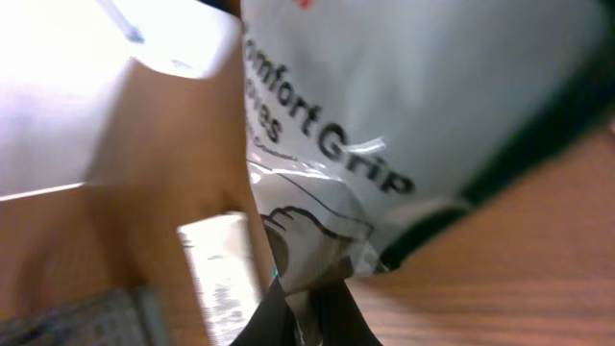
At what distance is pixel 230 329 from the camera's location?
31.7cm

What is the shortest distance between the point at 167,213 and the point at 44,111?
29.3cm

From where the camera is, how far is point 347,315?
0.065 metres

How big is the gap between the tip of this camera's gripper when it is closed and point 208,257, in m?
0.255

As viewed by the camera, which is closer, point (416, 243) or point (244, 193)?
point (416, 243)

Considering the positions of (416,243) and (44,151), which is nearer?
(416,243)

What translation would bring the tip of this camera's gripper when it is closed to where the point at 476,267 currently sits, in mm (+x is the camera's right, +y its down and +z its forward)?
(97, 19, 81)

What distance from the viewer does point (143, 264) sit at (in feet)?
1.949

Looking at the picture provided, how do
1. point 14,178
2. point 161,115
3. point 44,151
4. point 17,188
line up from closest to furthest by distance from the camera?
point 161,115
point 44,151
point 14,178
point 17,188

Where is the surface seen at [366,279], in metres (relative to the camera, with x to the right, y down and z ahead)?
(0.046, 0.080, 0.231)

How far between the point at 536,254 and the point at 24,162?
2.915 feet

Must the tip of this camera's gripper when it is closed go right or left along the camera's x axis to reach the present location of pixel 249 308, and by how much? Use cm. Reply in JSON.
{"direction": "left", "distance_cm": 5.7}

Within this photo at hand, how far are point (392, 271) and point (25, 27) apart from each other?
1.564 ft

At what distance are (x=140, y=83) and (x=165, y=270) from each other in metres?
0.301

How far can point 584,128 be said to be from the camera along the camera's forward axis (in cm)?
13.4

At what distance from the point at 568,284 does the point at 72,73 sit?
1.969 ft

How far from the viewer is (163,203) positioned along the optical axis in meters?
0.471

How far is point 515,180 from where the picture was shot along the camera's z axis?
155 mm

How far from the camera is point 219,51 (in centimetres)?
30.2

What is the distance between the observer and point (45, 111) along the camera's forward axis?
523 millimetres

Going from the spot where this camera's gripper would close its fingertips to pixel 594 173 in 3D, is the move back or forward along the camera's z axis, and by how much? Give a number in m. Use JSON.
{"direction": "forward", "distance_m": 0.040}

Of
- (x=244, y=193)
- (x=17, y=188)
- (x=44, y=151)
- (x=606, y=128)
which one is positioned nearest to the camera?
(x=606, y=128)

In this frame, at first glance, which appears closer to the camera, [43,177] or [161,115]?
[161,115]

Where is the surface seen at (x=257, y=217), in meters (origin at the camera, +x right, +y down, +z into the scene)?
(-0.048, 0.046, 0.312)

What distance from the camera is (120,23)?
11.17 inches

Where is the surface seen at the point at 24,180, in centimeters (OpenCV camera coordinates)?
(-68.0, 2.0, 74.9)

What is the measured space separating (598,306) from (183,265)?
457mm
